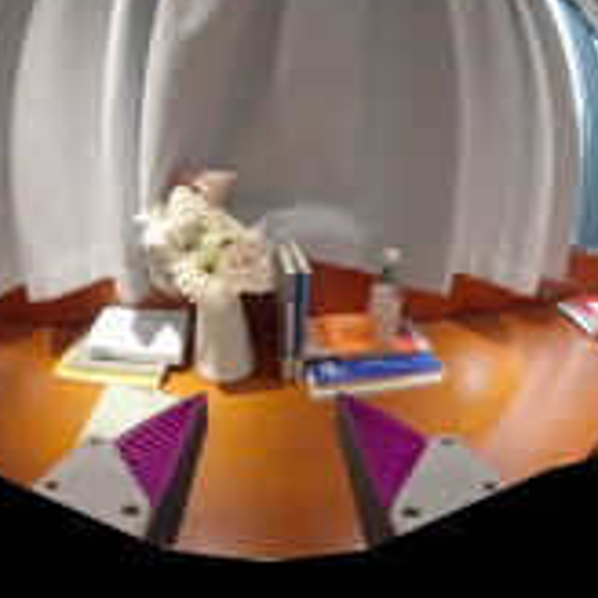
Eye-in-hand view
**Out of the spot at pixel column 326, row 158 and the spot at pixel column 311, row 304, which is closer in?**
The spot at pixel column 326, row 158 is closer.

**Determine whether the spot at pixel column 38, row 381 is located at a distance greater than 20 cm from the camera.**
Yes.

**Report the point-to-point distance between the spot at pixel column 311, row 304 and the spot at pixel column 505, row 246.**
Best guess: 51.9 cm.

